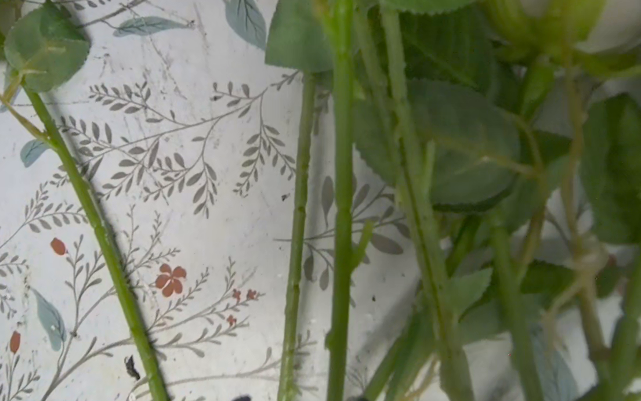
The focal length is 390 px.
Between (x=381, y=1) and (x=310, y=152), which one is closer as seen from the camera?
(x=381, y=1)

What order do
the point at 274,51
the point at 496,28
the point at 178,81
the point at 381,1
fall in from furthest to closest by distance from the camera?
the point at 178,81, the point at 274,51, the point at 496,28, the point at 381,1

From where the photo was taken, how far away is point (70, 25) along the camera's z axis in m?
0.181

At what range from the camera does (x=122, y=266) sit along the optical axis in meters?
0.175

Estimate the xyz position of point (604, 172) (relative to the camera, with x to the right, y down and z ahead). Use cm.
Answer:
(7.5, -0.7, 10.8)

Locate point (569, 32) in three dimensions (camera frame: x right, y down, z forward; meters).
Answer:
(0.068, -0.043, 0.110)

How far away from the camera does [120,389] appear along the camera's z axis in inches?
6.75

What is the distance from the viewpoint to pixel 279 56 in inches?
5.69

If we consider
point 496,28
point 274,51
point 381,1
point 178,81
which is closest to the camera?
point 381,1

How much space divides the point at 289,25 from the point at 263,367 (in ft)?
0.406

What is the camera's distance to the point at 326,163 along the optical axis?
6.17 inches

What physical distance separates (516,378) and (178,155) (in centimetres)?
15.5

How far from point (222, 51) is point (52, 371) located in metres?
0.162

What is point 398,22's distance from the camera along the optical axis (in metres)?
0.104

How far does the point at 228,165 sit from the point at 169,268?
0.166 feet

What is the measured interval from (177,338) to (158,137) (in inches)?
3.32

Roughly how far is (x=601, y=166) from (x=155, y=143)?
0.166 metres

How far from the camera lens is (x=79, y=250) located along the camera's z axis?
0.592 ft

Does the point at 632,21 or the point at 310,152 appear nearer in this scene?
the point at 632,21

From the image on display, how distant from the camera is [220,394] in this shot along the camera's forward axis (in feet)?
0.528

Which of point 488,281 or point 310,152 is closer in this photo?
point 488,281

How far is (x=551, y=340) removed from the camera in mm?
135

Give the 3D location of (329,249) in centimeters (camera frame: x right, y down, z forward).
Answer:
(0.3, 1.8, 15.4)
